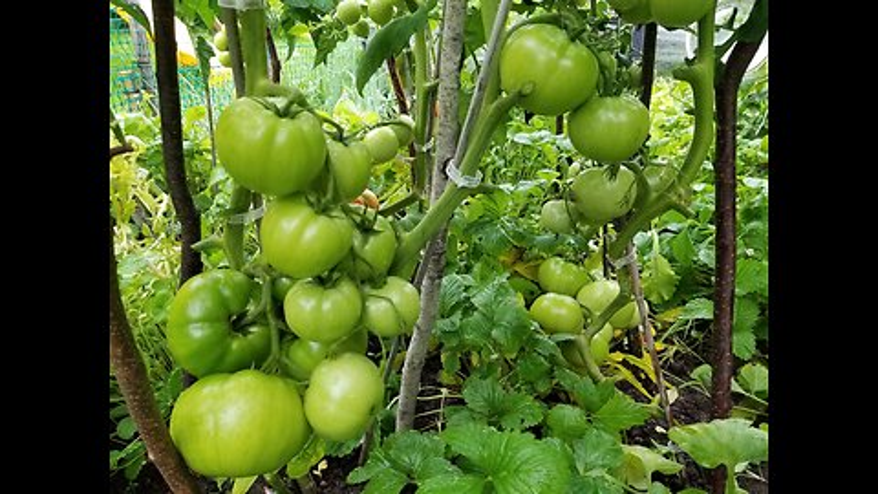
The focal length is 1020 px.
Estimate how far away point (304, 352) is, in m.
0.769
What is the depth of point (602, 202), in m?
0.923
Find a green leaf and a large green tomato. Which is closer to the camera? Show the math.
Green leaf: at (721, 443), depth: about 94.0 cm
Large green tomato: at (238, 423), depth: about 72.0 cm
Comparison: 72.0 < 94.0
Closer: large green tomato
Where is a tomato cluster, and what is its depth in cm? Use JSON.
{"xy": [291, 295], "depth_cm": 74.3}
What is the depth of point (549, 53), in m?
0.734
